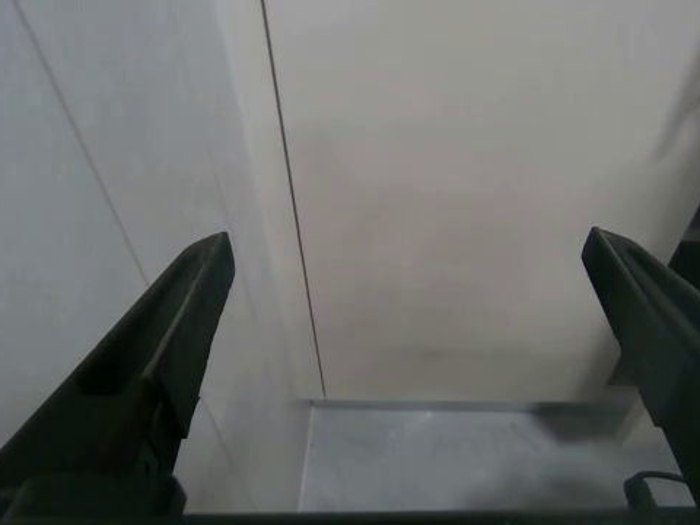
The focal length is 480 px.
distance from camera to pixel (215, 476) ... 35.1 cm
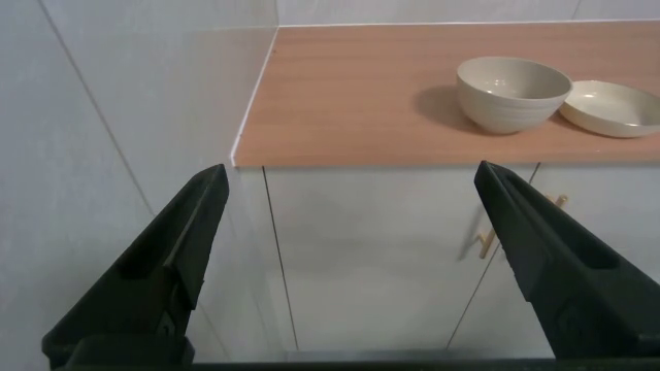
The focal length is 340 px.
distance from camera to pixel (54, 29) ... 15.5 cm
